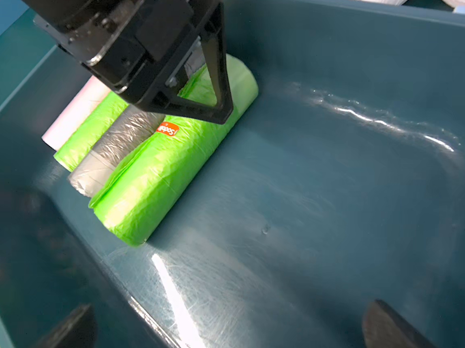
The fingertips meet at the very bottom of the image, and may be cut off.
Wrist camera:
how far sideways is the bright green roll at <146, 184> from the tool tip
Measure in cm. left: 6 centimeters
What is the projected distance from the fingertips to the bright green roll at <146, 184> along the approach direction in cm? ~10 centimeters
